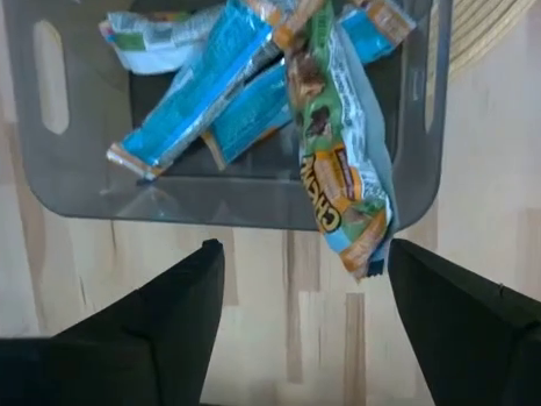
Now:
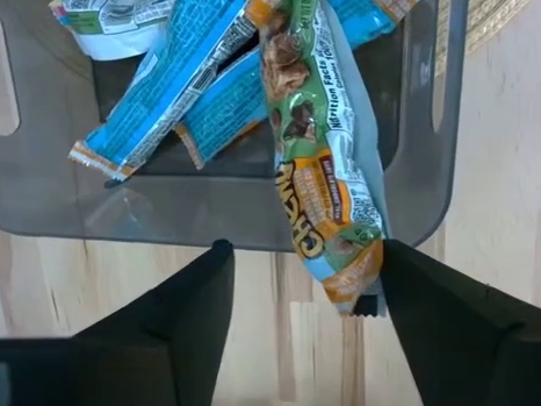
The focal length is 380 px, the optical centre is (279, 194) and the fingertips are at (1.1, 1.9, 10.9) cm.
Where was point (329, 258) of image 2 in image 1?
[345, 229]
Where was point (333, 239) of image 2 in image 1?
[347, 212]
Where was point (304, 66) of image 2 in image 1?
[322, 79]
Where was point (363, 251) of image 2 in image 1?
[372, 222]
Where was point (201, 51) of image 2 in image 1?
[234, 67]
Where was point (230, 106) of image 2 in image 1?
[252, 114]
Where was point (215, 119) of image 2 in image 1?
[239, 125]
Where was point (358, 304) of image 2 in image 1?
[369, 269]
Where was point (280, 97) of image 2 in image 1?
[302, 103]
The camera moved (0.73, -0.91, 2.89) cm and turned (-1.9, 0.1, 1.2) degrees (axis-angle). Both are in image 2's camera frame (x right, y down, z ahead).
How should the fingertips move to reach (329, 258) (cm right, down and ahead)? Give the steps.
Match in image 1: (345, 229)
Lens distortion: small
With the camera's turn undone = (345, 229) rotated by (1.9, -0.1, -1.2) degrees = (345, 215)
Parallax in y = 215 − 258 = -43 px
Pixels from centre = 215 − 194 = 21 px
Depth = (focal length × move down − pixels from centre × move ahead) ÷ parallax = (380 × (-0.91) − 21 × 2.89) ÷ (-43) = (-345.8 − 60.69) ÷ (-43) = -406.49 ÷ (-43) = 9.5 cm
Right of the camera = (x − centre x) × depth ÷ focal length = (329 − 279) × 9.5 ÷ 380 = 1.2 cm
Down from the camera = (y − centre y) × depth ÷ focal length = (258 − 194) × 9.5 ÷ 380 = 1.6 cm
Offset = (right, down, depth) − fingertips = (1.2, 1.6, 9.5) − (1.1, 1.9, 10.9) = (0.1, -0.3, -1.4) cm
Is that point where the fingertips would close? yes
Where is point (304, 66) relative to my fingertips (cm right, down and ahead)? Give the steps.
Match in image 1: (322, 79)
Lens distortion: small
With the camera's turn undone = (322, 79) rotated by (1.9, -0.1, -1.2) degrees = (319, 64)
Parallax in x = 319 − 304 = 15 px
Pixels from centre = 319 − 279 = 40 px
Depth = (focal length × move right − pixels from centre × move ahead) ÷ parallax = (380 × 0.73 − 40 × 2.89) ÷ 15 = (277.4 − 115.6) ÷ 15 = 161.8 ÷ 15 = 10.8 cm
Right of the camera = (x − centre x) × depth ÷ focal length = (304 − 279) × 10.8 ÷ 380 = 0.7 cm
Down from the camera = (y − centre y) × depth ÷ focal length = (66 − 194) × 10.8 ÷ 380 = -3.6 cm
Offset = (right, down, depth) − fingertips = (0.7, -3.6, 10.8) − (1.1, 1.9, 10.9) = (-0.4, -5.5, -0.1) cm
Is that point where the fingertips would close? no
